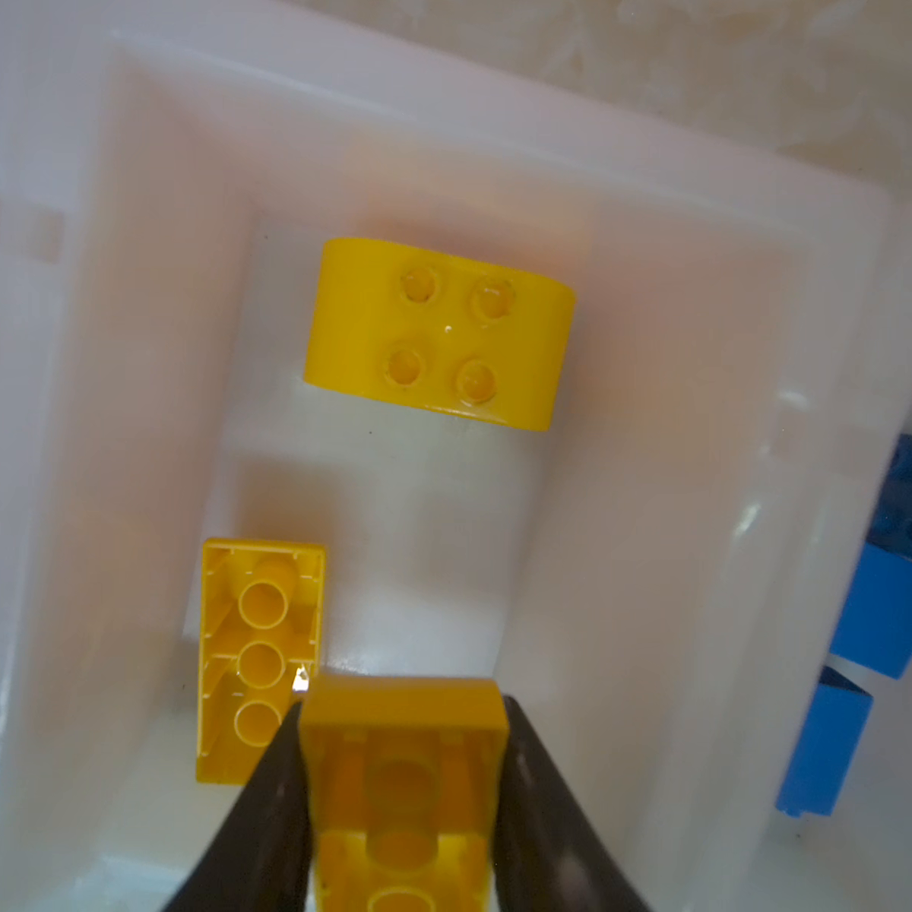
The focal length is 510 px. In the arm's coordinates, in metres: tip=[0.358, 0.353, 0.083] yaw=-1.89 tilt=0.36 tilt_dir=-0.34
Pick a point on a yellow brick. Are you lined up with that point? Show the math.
Yellow brick: at (401, 789)
Where the gripper would land: (393, 728)
Error right in the image ≈ 0.001 m
Error up in the image ≈ 0.003 m
Image right, in the arm's axes = (cos(yaw), sin(yaw)) = (cos(-1.89), sin(-1.89)) = (-0.314, -0.949)
Image up, in the arm's axes = (-sin(yaw), cos(yaw)) = (0.949, -0.314)
Move = error right × image right + error up × image up = 0.001 × (-0.314, -0.949) + 0.003 × (0.949, -0.314) = (0.003, -0.002) m
Target = tip + move = (0.358, 0.353) + (0.003, -0.002) = (0.361, 0.351) m
Distance to move = √(0.003² + (-0.002)²) = 0.004 m
Lined up (within 0.02 m)? 0.004 < 0.02, so yes
